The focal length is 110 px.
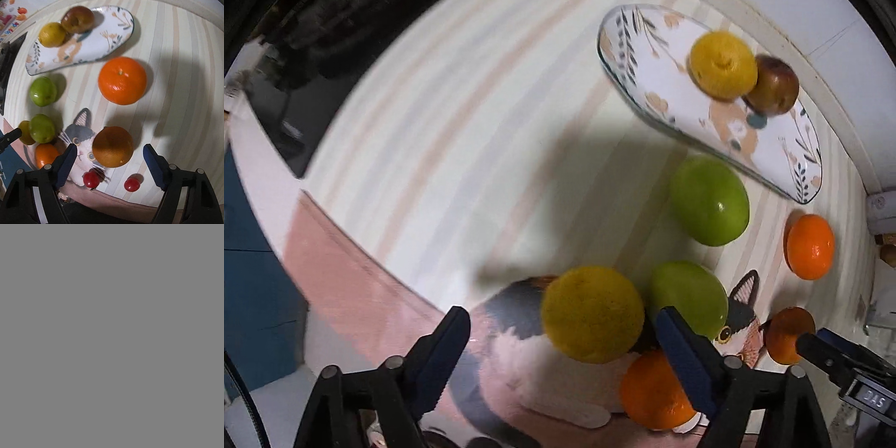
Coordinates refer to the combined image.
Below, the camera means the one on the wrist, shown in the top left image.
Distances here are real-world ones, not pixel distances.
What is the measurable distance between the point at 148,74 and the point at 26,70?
0.905 ft

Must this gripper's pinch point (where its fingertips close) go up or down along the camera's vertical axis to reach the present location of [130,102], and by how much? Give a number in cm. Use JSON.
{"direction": "up", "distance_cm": 5.5}

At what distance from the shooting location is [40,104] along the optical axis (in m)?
0.158

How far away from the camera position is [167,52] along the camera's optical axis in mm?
144

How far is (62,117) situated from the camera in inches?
7.46

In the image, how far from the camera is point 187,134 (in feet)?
0.447

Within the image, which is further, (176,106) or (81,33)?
(81,33)

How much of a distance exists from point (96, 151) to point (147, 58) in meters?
0.159

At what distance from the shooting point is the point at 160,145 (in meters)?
0.147

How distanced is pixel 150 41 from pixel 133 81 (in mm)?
110

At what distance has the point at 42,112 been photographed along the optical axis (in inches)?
8.09

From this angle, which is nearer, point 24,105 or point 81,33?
point 81,33

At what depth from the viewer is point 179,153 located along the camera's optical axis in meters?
0.139

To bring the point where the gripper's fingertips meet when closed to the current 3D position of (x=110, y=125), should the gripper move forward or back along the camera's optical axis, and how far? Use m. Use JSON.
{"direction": "forward", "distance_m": 0.040}

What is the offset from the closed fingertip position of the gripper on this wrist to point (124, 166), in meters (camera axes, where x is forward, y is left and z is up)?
(0.033, -0.022, -0.047)

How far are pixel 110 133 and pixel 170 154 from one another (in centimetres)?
10.5

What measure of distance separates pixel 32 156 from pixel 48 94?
0.203 metres

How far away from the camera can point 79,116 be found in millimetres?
180

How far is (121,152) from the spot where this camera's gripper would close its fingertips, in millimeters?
19

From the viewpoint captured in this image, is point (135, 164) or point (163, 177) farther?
point (135, 164)

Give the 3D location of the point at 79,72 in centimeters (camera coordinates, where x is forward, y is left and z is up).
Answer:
(18.2, 5.9, 7.4)

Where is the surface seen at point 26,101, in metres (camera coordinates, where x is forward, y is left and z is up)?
(0.226, 0.237, 0.032)

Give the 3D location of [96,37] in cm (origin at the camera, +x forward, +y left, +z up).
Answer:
(16.6, 2.8, 14.2)

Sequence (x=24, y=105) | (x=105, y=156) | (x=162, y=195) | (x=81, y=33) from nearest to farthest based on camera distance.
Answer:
(x=105, y=156), (x=162, y=195), (x=81, y=33), (x=24, y=105)

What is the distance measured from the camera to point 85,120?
0.177 m

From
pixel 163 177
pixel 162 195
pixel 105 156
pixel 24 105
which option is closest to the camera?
pixel 163 177

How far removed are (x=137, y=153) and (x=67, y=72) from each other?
0.194 m
